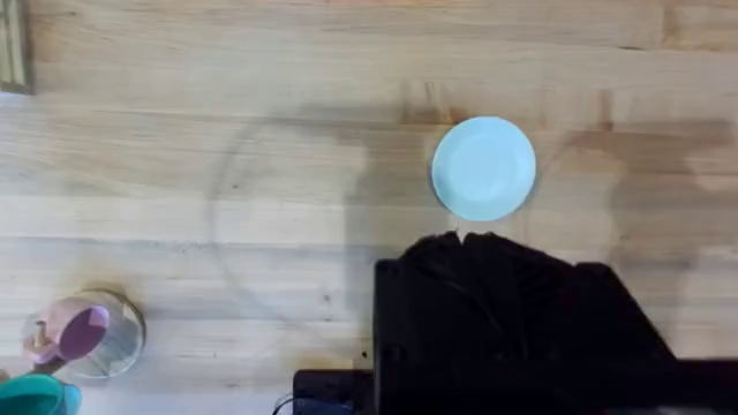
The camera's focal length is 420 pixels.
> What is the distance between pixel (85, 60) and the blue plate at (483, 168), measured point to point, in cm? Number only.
43.4
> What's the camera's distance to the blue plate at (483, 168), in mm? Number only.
463
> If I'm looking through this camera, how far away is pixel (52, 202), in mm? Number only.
451
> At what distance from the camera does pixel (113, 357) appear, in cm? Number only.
47.2
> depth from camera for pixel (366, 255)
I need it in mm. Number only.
476
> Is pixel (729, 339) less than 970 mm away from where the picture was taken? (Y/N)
Y.
